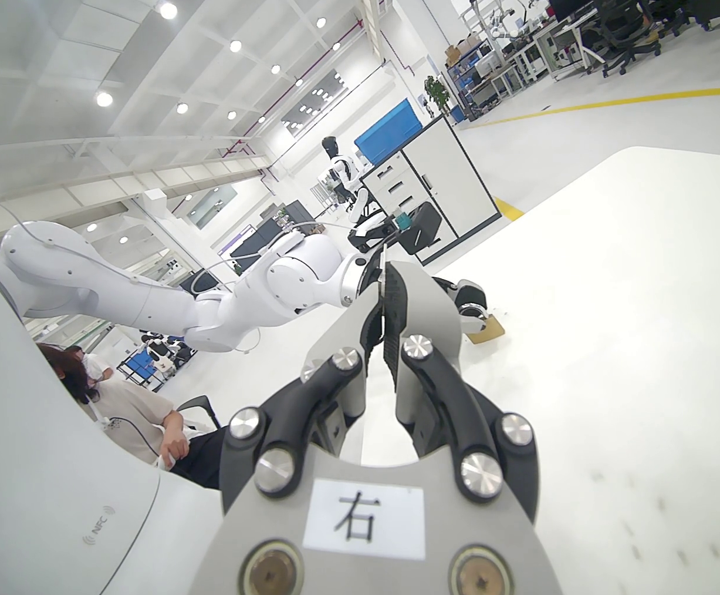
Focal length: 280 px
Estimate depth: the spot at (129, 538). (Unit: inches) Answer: 11.2 in or so.
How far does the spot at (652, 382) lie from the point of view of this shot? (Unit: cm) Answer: Close to 20.3 cm.
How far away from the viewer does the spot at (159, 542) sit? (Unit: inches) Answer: Looks like 11.8 in.
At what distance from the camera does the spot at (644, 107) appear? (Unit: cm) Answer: Its depth is about 179.1 cm.
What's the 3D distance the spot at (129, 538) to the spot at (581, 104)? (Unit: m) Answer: The distance is about 4.169 m.
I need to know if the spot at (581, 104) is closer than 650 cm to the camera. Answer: yes
